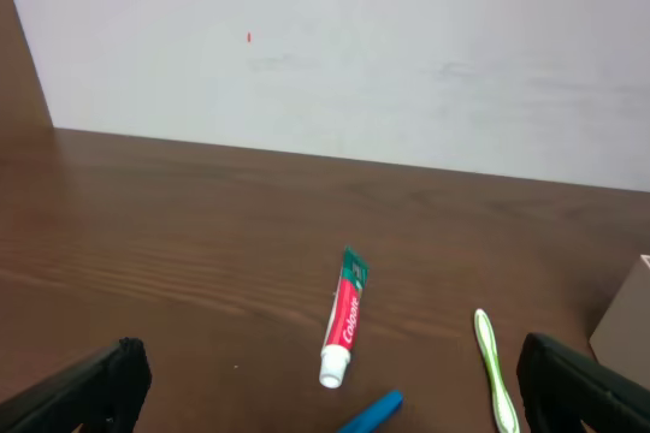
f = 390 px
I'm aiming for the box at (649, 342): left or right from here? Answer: right
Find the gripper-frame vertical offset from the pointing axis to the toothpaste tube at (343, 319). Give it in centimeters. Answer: down 13.4
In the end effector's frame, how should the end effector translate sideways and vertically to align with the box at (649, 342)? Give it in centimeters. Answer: right 21.1, down 11.1
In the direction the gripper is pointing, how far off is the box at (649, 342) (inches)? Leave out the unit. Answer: 4.7
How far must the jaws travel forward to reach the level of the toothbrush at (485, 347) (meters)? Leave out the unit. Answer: 0.161
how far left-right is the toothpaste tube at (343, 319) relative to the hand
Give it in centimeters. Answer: right 1.5
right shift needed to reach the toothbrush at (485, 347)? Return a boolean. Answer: true
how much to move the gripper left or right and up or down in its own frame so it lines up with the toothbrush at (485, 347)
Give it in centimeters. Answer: right 12.8, down 15.5
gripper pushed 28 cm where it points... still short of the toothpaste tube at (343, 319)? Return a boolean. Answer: false
